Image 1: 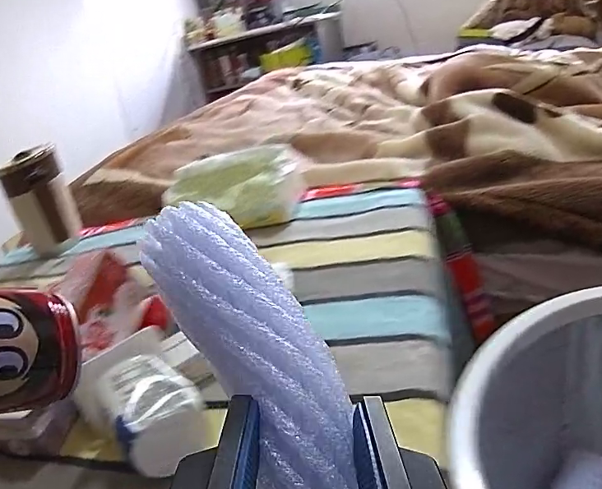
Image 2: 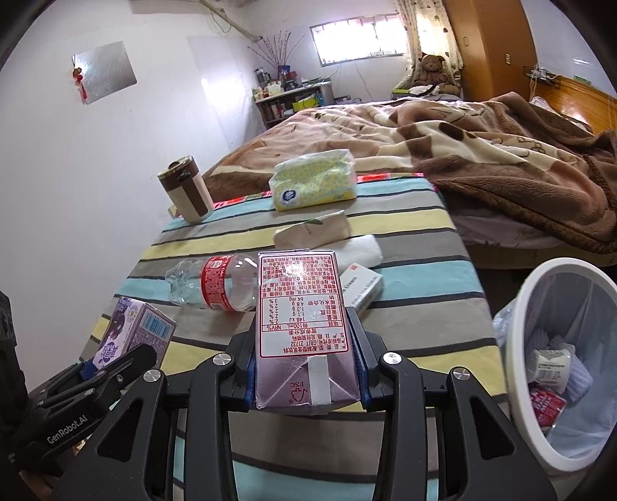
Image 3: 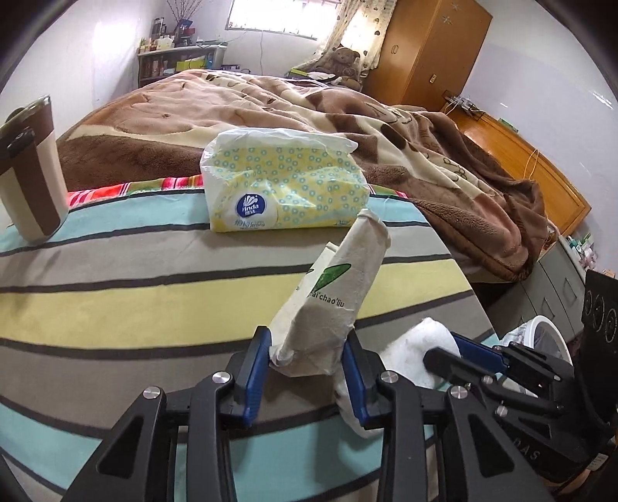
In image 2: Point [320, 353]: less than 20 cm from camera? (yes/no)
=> Yes
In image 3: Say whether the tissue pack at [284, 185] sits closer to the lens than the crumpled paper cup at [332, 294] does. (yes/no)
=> No
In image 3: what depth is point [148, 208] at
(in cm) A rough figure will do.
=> Roughly 18 cm
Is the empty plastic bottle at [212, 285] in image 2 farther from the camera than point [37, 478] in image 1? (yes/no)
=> No
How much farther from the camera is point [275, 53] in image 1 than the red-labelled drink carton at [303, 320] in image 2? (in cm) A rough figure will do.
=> 229 cm
